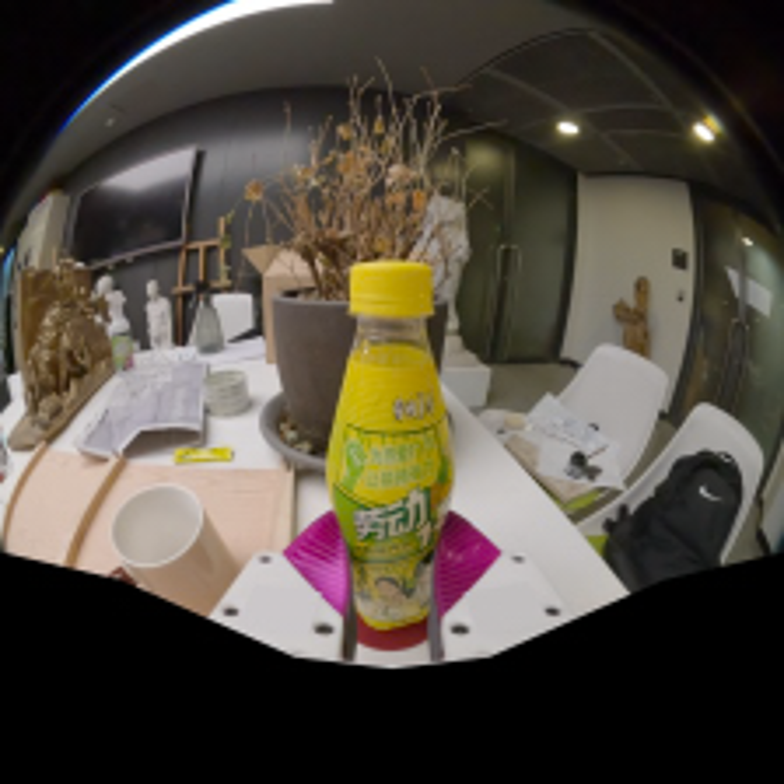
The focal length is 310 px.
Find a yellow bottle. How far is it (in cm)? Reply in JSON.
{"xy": [390, 470], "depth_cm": 9.9}
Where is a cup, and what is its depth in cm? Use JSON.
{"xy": [166, 537], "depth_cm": 17.8}
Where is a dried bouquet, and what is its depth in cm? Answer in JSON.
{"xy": [348, 190], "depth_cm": 37.0}
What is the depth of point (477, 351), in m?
3.189
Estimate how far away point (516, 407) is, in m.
2.363
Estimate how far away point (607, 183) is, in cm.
226.7
